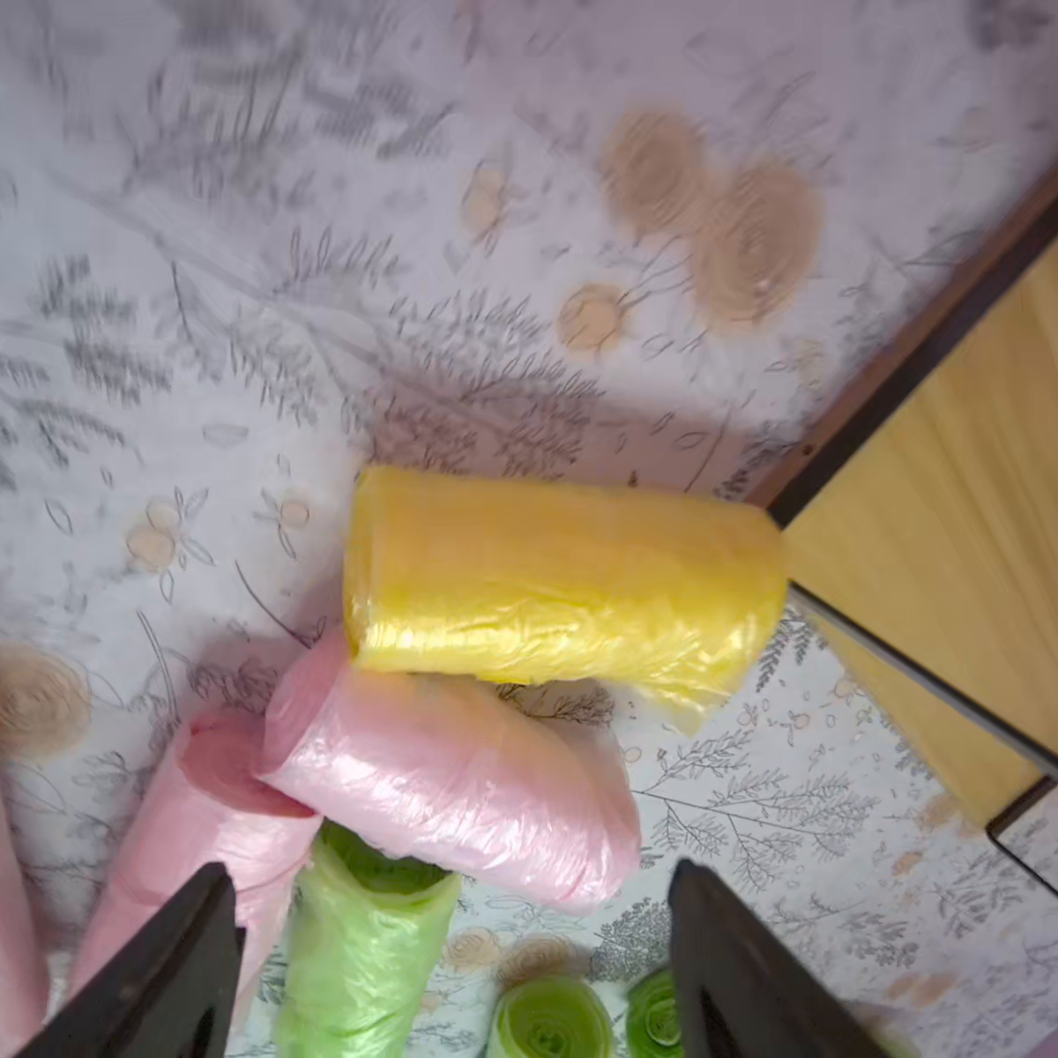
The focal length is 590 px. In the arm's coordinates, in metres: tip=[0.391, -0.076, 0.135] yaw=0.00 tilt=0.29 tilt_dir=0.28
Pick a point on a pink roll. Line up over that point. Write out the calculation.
Pink roll: at (475, 787)
Where the gripper would land: (390, 643)
Error right in the image ≈ 0.024 m
Error up in the image ≈ -0.054 m
Image right, in the arm's axes = (cos(yaw), sin(yaw)) = (cos(0.00), sin(0.00)) = (1.000, 0.000)
Image up, in the arm's axes = (-sin(yaw), cos(yaw)) = (0.000, 1.000)
Move = error right × image right + error up × image up = 0.024 × (1.000, 0.000) + (-0.054) × (0.000, 1.000) = (0.024, -0.054) m
New position = tip + move = (0.391, -0.076) + (0.024, -0.054) = (0.415, -0.130) m
Length of the move = √(0.024² + (-0.054)²) = 0.059 m
Lined up already (within 0.02 m)? 0.059 ≥ 0.02, so no
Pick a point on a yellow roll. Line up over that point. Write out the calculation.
Yellow roll: at (510, 582)
Where the gripper would land: (390, 643)
Error right in the image ≈ 0.034 m
Error up in the image ≈ 0.012 m
Image right, in the arm's axes = (cos(yaw), sin(yaw)) = (cos(0.00), sin(0.00)) = (1.000, 0.000)
Image up, in the arm's axes = (-sin(yaw), cos(yaw)) = (0.000, 1.000)
Move = error right × image right + error up × image up = 0.034 × (1.000, 0.000) + 0.012 × (0.000, 1.000) = (0.034, 0.012) m
New position = tip + move = (0.391, -0.076) + (0.034, 0.012) = (0.425, -0.064) m
Length of the move = √(0.034² + 0.012²) = 0.036 m
Lined up already (within 0.02 m)? 0.036 ≥ 0.02, so no
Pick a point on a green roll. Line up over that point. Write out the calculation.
Green roll: at (551, 1016)
Where the gripper would land: (390, 643)
Error right in the image ≈ 0.075 m
Error up in the image ≈ -0.233 m
Image right, in the arm's axes = (cos(yaw), sin(yaw)) = (cos(0.00), sin(0.00)) = (1.000, 0.000)
Image up, in the arm's axes = (-sin(yaw), cos(yaw)) = (0.000, 1.000)
Move = error right × image right + error up × image up = 0.075 × (1.000, 0.000) + (-0.233) × (0.000, 1.000) = (0.075, -0.233) m
New position = tip + move = (0.391, -0.076) + (0.075, -0.233) = (0.466, -0.309) m
Length of the move = √(0.075² + (-0.233)²) = 0.245 m
Lined up already (within 0.02 m)? 0.245 ≥ 0.02, so no
